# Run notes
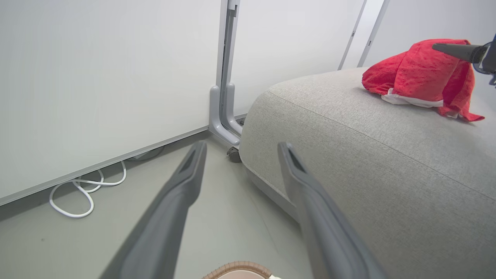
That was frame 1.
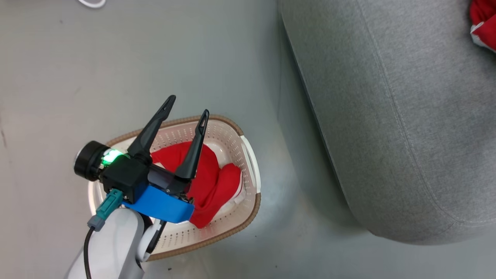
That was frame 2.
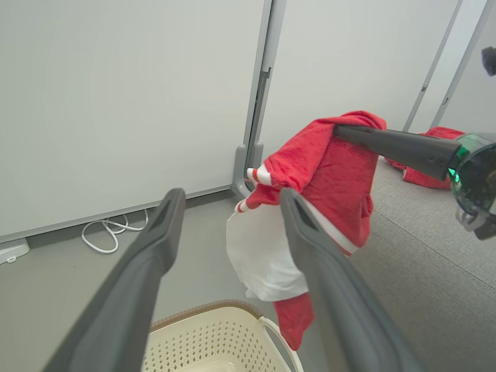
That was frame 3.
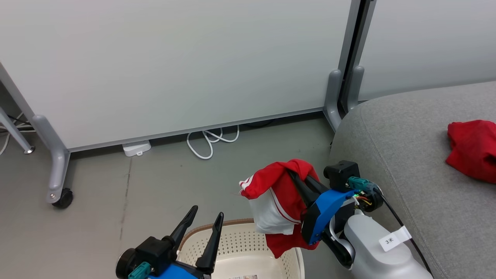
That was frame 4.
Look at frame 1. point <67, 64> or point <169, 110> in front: point <67, 64>
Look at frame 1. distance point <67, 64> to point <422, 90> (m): 0.70
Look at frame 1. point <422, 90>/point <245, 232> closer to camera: point <422, 90>
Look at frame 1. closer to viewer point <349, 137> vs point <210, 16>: point <349, 137>
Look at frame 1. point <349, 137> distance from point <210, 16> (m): 0.51
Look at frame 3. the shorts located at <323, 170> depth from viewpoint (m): 0.20
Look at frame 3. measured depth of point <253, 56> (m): 0.75
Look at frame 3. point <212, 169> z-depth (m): 0.88
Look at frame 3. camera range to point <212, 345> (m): 0.49
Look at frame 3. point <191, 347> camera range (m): 0.47
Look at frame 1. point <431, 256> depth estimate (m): 0.27
